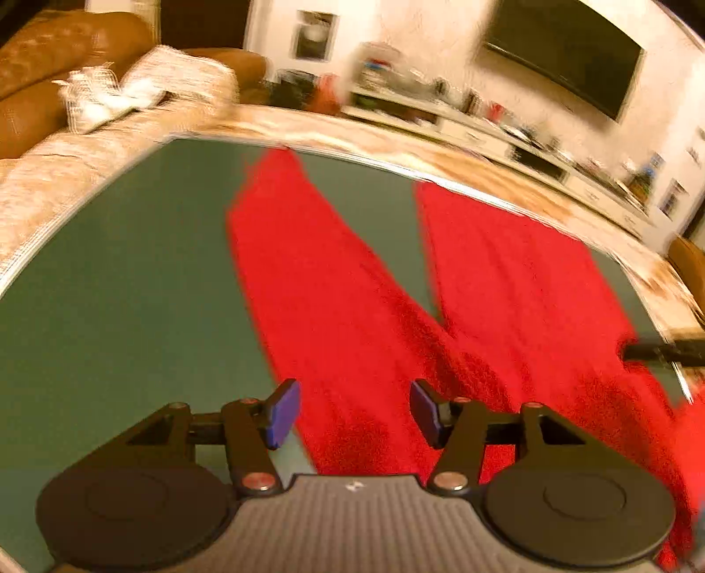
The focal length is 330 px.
In this photo, of point (200, 562) and point (572, 185), the more distant one is point (572, 185).
Point (561, 280) appears at a camera distance of 0.366 metres.
The camera is separated from point (315, 459) by 0.167 metres.
Comparing point (482, 423) with point (281, 196), the nearer to the camera is point (482, 423).
From the lens, point (138, 325) is about 0.198 metres away.
Going straight from point (482, 423) to point (561, 280) covers 0.367 metres.
The distance of point (281, 196) from point (200, 562) is about 0.356 metres.
